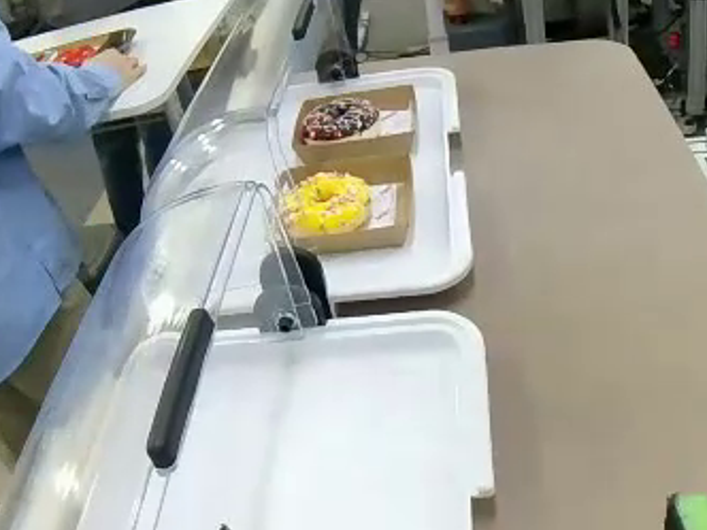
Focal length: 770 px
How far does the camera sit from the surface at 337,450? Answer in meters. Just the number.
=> 0.548
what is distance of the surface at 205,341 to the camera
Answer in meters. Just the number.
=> 0.374
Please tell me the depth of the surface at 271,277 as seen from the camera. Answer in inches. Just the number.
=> 23.9
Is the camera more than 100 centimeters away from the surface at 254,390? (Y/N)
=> N
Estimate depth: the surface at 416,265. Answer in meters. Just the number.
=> 0.690
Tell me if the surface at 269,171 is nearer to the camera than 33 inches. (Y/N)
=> Y
